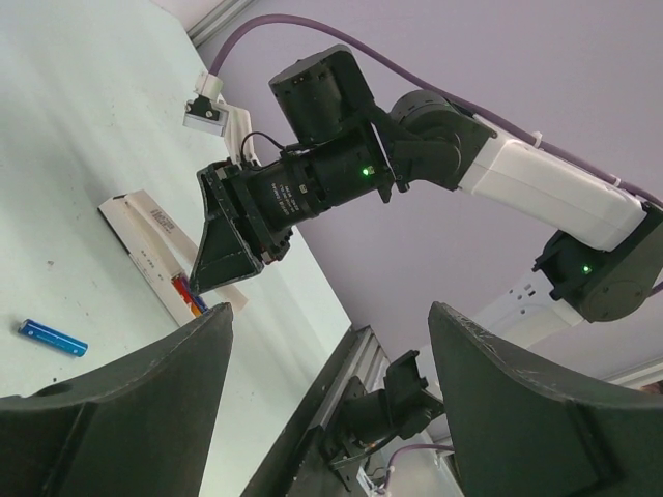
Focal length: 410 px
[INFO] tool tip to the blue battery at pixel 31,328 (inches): 9.2
